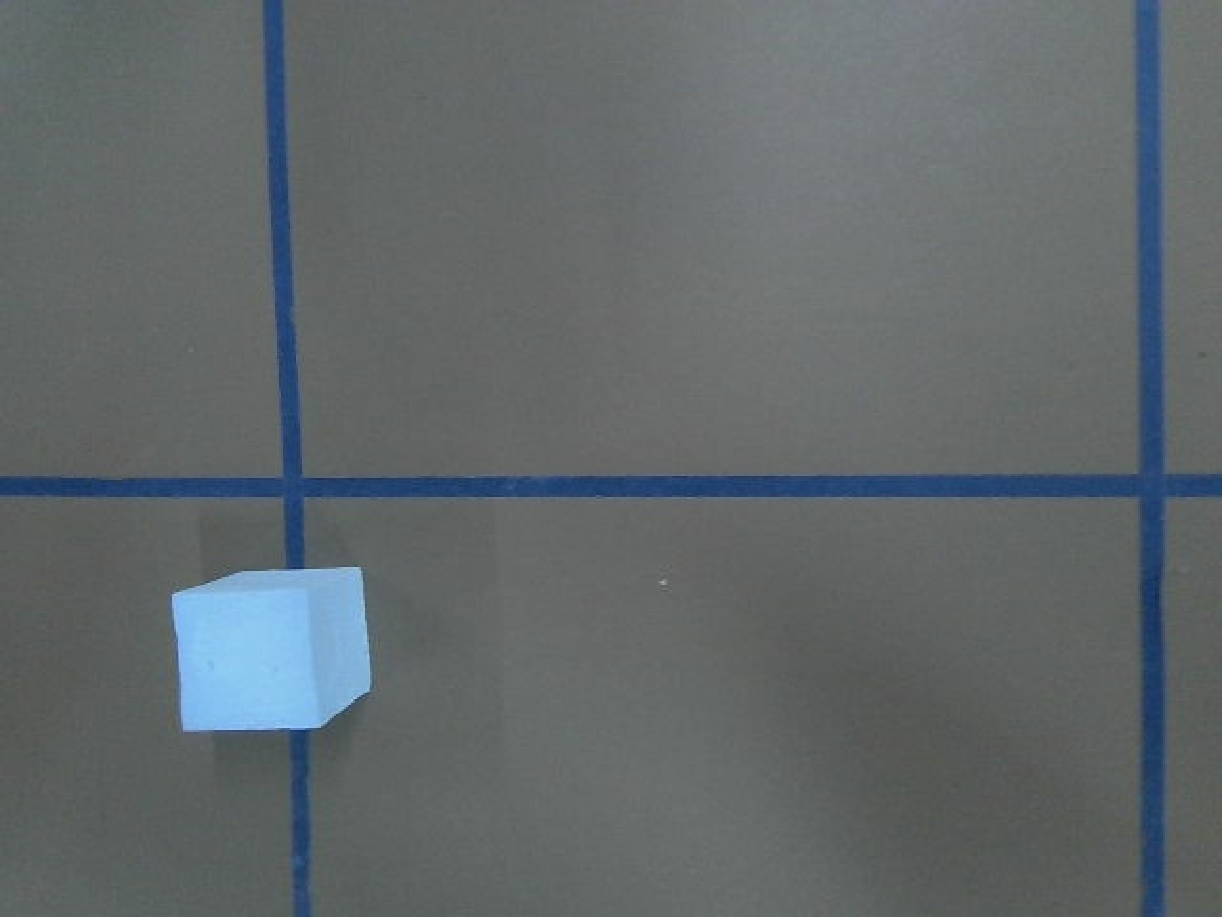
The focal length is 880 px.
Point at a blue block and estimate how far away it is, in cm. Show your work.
Position in the image: (273, 644)
Edges: (178, 654), (367, 646)
Span in the image = sqrt((367 - 178)^2 + (654 - 646)^2) = 189 px
Real span ≈ 8.1 cm
Distance from the camera = focal length * real span / span in the image = 880 * 8.1 / 189 = 37.7 cm
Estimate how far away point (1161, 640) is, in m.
0.385
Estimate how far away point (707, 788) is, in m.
0.411
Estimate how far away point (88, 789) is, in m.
0.449
